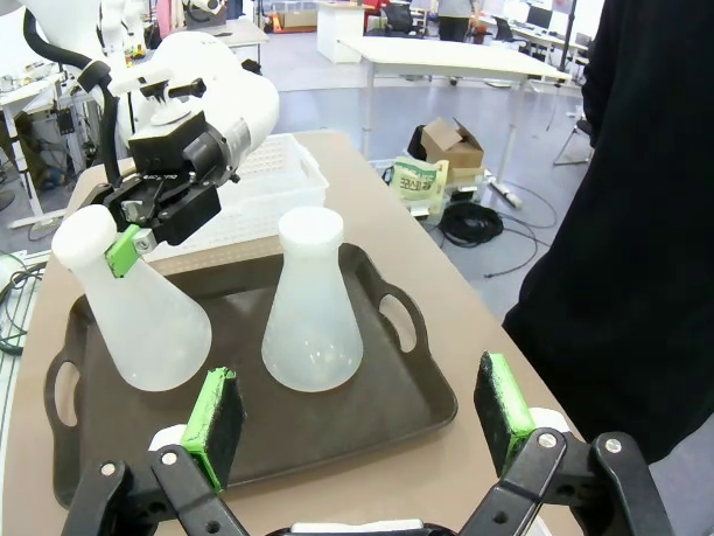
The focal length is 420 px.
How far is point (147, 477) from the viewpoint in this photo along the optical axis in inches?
3.53

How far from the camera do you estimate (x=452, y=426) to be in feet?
1.275

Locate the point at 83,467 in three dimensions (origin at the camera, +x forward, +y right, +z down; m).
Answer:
(0.314, -0.261, 0.190)

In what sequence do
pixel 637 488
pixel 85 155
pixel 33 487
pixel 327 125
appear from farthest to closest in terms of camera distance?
pixel 327 125
pixel 85 155
pixel 33 487
pixel 637 488

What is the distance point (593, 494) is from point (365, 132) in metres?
2.086

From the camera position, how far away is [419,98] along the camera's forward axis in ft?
13.427

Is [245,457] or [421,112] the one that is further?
[421,112]

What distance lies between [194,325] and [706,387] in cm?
52.1

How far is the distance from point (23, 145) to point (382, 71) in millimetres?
1995

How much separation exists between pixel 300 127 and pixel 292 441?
307.8cm

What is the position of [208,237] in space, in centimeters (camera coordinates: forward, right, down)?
(56.1, -20.5, -4.2)

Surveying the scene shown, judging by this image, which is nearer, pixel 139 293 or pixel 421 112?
pixel 139 293

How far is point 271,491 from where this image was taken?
32.9cm

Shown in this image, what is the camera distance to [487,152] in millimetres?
3119

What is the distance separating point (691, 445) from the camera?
1160 millimetres

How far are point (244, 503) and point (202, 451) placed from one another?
0.273m

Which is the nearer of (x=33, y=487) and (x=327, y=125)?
(x=33, y=487)

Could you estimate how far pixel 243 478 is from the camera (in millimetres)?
333

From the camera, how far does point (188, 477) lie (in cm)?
8.5

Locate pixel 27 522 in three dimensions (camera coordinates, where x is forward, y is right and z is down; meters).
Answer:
(0.254, -0.309, 0.237)

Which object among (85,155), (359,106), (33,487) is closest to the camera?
(33,487)

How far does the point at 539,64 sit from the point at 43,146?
127.56 inches

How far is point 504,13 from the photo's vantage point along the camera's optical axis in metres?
5.375
